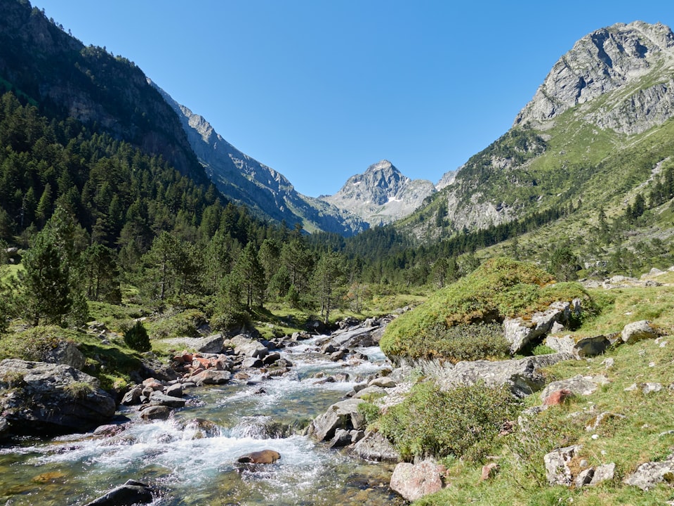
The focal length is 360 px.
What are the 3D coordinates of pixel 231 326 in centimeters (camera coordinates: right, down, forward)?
(-1628, 1148, 5717)

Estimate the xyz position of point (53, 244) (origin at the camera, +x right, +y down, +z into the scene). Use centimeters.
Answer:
(-2578, -69, 3423)

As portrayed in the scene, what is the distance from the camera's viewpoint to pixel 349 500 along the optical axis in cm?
1339

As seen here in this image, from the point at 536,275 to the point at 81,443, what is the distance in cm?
2949

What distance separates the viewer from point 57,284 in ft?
111

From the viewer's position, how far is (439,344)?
21404 millimetres

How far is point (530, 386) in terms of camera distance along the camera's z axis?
48.8 feet

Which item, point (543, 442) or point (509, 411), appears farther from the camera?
point (509, 411)

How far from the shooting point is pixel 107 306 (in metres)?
59.0

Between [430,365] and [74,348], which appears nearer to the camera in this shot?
[430,365]

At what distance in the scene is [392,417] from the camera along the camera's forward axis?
1714cm

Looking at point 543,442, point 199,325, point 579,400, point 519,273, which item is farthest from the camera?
point 199,325

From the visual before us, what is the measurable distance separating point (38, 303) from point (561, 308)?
40.9m

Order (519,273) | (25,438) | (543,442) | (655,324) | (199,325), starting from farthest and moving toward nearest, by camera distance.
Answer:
(199,325)
(519,273)
(25,438)
(655,324)
(543,442)

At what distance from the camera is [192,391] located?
30.8 m

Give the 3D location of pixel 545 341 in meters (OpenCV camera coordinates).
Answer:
(11.47, 4.85, 19.40)

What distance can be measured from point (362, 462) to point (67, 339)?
2398 cm

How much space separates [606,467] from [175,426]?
21651mm

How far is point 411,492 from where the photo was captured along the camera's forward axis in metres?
12.6

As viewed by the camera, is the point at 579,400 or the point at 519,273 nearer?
the point at 579,400

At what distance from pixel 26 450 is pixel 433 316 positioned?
2338cm

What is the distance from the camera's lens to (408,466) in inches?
540

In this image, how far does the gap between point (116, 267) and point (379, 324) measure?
55.4m
